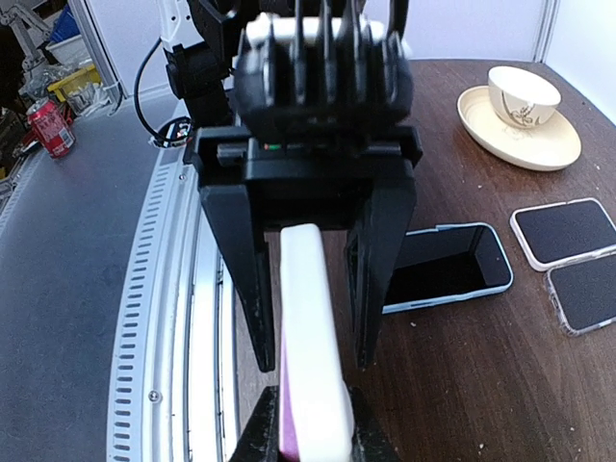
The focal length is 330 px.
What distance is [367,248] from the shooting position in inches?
5.00

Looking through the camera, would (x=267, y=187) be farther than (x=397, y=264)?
No

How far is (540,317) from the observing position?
248 millimetres

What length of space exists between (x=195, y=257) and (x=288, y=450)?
0.288 m

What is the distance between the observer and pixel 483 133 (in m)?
0.409

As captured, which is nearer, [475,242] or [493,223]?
[475,242]

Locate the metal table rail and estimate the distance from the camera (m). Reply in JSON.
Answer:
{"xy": [174, 319], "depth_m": 0.284}

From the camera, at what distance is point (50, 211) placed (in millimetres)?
406

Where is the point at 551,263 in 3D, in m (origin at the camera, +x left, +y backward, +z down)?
(-0.242, -0.268, 0.035)

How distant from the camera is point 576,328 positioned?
225mm

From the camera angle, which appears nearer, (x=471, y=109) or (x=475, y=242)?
(x=475, y=242)

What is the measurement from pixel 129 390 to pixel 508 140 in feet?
1.790

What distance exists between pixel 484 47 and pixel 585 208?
51.5 cm

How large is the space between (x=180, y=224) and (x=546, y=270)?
40.4 centimetres

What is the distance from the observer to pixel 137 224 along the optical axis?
1.196ft

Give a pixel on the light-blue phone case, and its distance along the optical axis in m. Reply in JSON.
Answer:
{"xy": [448, 265], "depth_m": 0.284}

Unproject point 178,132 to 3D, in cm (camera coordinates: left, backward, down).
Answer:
(21.4, -47.7, -15.4)

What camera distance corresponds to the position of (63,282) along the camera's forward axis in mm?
318

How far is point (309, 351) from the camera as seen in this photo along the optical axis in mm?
76
